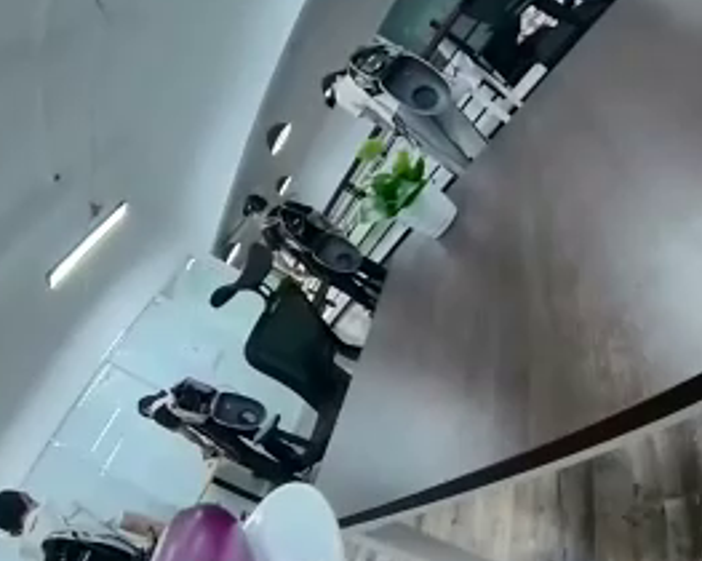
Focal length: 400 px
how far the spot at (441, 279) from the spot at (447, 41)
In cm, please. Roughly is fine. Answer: Roughly 411 centimeters.
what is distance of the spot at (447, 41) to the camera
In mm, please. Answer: Roughly 3916 millimeters from the viewpoint.
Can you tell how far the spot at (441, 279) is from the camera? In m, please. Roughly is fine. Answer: It's roughly 0.69 meters from the lens.
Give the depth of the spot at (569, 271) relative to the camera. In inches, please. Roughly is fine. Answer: Looks like 14 inches.
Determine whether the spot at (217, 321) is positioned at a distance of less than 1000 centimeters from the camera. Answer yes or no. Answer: yes
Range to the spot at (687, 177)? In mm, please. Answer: Somewhere near 281 millimeters.
